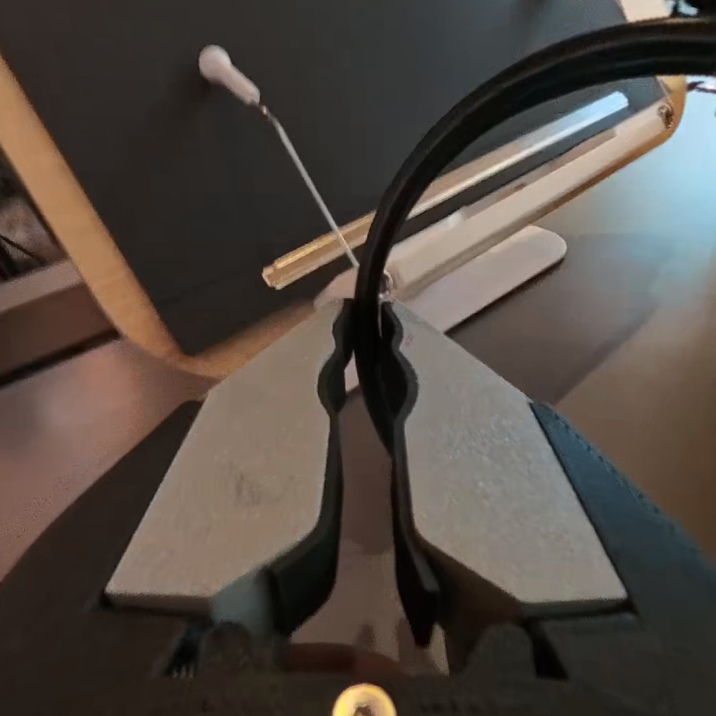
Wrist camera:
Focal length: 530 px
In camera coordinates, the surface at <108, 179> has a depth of 6 in.
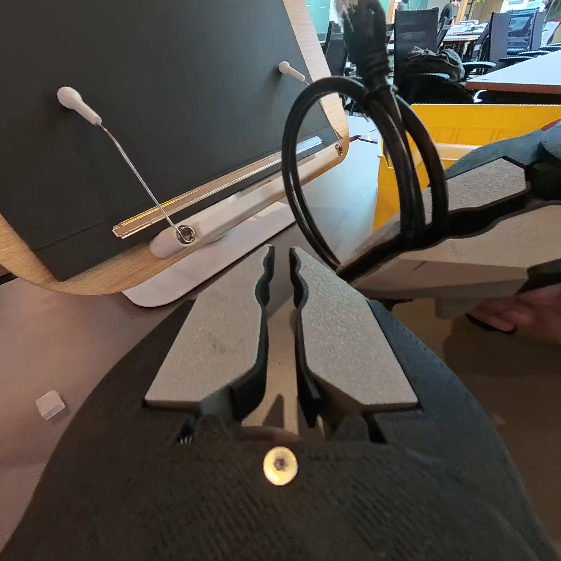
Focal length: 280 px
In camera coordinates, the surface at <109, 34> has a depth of 6 in.
